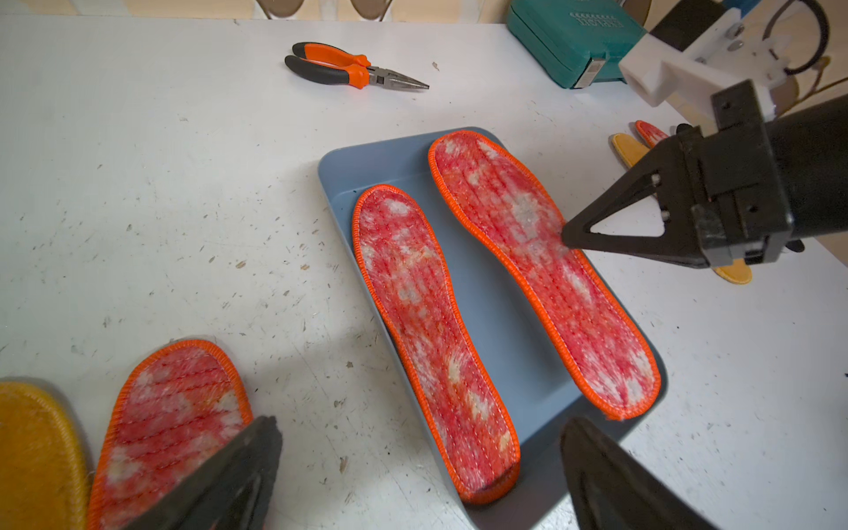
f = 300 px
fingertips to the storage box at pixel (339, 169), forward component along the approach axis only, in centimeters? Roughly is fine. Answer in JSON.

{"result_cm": 20}

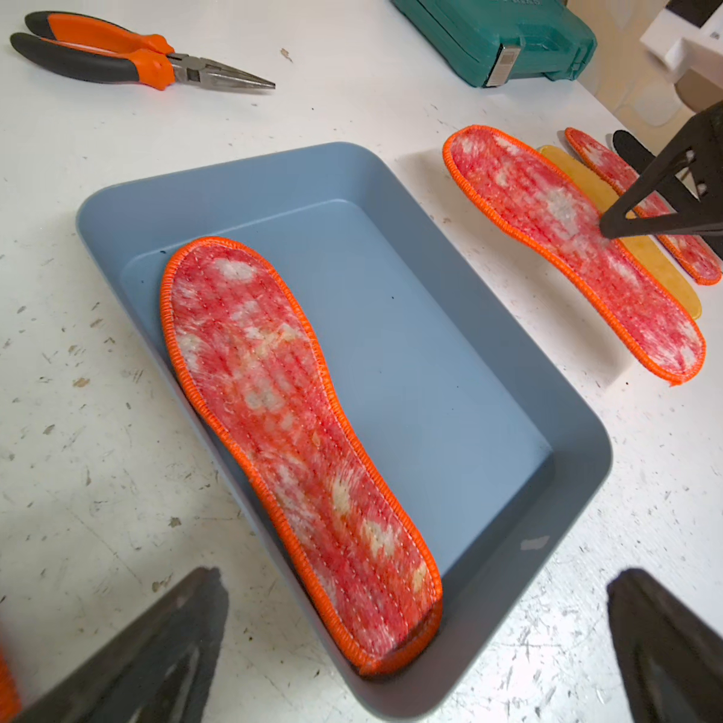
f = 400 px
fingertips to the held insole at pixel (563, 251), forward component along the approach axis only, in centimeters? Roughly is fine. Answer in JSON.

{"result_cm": 23}

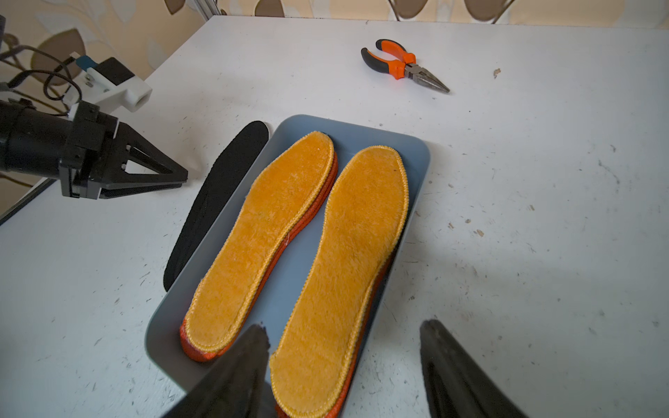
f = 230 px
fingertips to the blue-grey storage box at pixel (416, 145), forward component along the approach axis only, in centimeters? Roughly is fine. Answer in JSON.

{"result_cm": 18}

